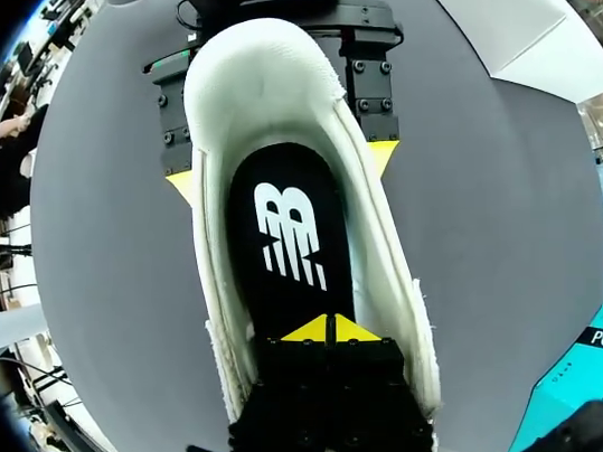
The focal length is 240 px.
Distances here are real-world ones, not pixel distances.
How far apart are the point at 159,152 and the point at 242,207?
118 mm

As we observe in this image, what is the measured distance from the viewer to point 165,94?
0.091 m

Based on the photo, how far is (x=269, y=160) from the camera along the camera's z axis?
0.114m

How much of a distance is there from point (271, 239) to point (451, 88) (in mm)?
208

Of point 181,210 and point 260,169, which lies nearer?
point 260,169

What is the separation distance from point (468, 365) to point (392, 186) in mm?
182

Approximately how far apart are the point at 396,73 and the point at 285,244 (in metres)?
0.174

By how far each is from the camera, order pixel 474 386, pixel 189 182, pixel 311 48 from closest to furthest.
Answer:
pixel 311 48 → pixel 189 182 → pixel 474 386

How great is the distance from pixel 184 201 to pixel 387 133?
148mm

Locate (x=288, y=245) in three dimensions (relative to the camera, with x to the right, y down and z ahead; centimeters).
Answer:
(-0.7, 1.0, 11.8)

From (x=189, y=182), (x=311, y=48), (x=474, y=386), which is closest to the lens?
(x=311, y=48)

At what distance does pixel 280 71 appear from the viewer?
5.9 cm

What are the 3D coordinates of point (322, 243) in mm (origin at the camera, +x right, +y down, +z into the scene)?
(11, 9, 117)

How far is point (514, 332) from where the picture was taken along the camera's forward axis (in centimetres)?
14.7

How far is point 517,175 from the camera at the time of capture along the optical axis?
0.153 meters

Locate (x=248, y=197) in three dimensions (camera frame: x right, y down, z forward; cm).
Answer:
(-2.7, -1.4, 11.7)

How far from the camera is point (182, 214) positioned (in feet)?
0.538

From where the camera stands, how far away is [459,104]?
0.158 meters

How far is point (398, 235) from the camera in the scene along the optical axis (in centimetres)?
15.7

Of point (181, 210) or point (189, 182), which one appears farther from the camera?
point (181, 210)

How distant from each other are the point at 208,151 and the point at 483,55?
29.6 cm

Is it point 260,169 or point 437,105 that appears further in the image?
point 437,105

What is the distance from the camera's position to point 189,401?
158mm
